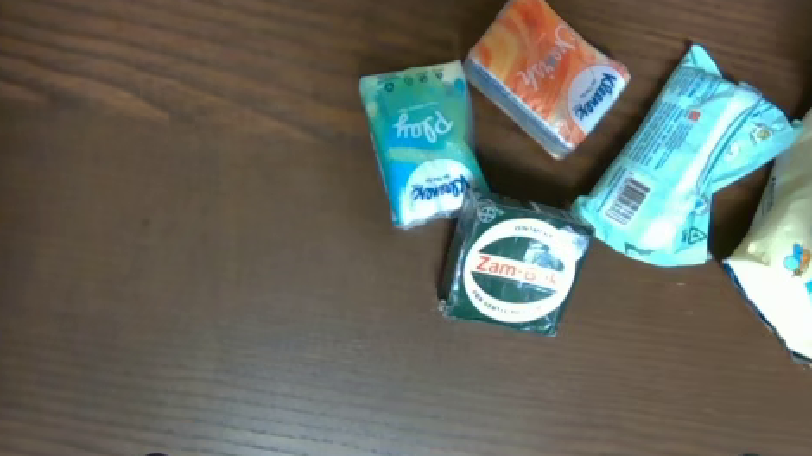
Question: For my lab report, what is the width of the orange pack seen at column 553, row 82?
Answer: 5.1 centimeters.

